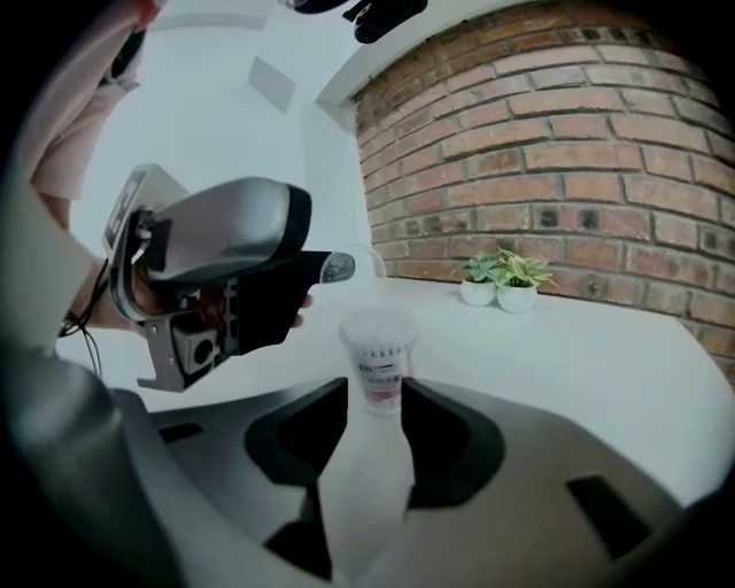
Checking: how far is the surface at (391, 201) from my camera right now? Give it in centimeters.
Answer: 48.7 centimeters
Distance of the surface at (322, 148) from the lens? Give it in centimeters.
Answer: 45.5 centimeters
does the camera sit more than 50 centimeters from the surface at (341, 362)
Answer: no
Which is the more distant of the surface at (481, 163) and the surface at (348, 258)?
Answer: the surface at (481, 163)
